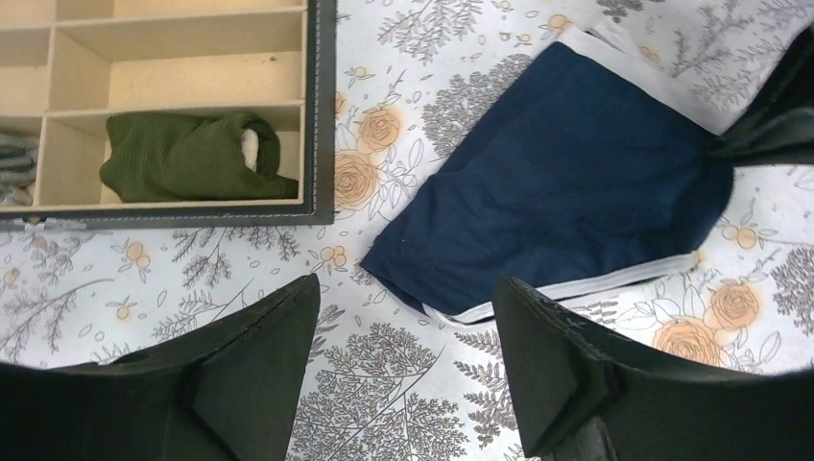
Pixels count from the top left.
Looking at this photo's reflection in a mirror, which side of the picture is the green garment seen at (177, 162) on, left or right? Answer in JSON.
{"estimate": "right"}
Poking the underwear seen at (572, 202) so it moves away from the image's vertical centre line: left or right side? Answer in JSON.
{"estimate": "left"}
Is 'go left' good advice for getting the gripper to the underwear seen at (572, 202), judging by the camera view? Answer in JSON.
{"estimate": "no"}
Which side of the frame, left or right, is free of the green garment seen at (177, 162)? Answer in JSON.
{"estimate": "right"}
